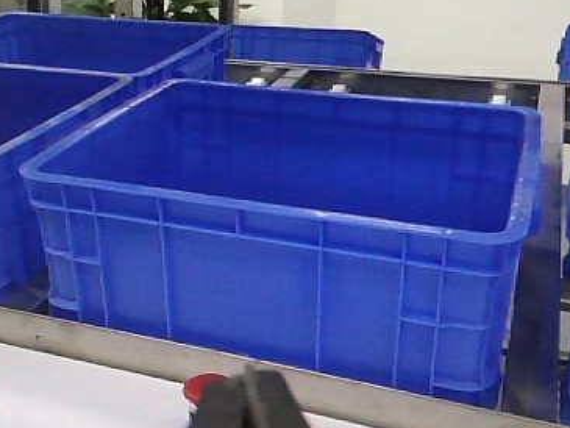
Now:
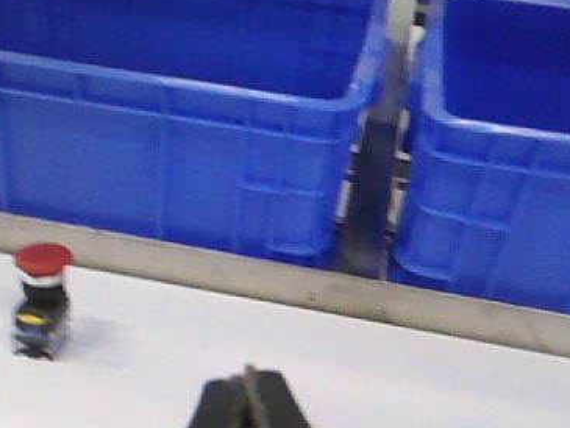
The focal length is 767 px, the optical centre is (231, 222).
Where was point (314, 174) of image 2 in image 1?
[476, 307]
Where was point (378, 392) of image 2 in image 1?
out of view
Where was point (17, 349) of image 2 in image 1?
out of view
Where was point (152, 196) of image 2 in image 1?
[309, 326]
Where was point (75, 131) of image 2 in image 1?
[237, 264]
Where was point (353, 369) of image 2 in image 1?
out of view
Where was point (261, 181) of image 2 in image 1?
[421, 314]
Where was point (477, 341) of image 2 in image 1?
out of view
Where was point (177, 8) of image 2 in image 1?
[326, 140]
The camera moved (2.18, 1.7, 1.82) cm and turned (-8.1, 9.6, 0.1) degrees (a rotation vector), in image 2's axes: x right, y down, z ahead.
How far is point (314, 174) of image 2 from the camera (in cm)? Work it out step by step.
Match in image 1: (476, 307)
Lens distortion: small
With the camera's turn undone = (476, 307) rotated by (8.1, -9.6, -0.1) degrees = (339, 197)
Shift in x = 339 - 314 = 25 px
Pixels from centre = 339 - 231 = 108 px
Depth = (focal length × move right - pixels from centre × move ahead) / shift = (767 × 2.18 - 108 × 1.82) / 25 = (1672.06 - 196.56) / 25 = 1475.5 / 25 = 59.0 cm
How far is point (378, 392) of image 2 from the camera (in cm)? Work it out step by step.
Match in image 1: out of view, so can't triangulate
Estimated depth ≈ 54.0 cm
